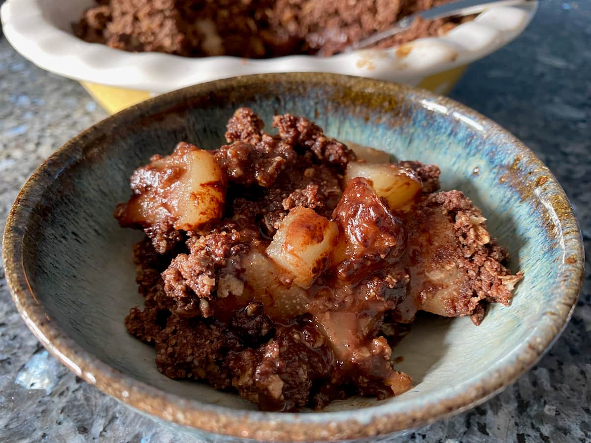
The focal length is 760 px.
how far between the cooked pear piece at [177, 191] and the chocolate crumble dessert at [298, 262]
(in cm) 4
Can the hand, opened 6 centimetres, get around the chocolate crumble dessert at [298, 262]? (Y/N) N
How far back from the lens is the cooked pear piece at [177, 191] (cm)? 20
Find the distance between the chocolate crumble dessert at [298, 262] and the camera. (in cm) 18
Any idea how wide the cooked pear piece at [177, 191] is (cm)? 2
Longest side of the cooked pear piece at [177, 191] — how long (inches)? 1
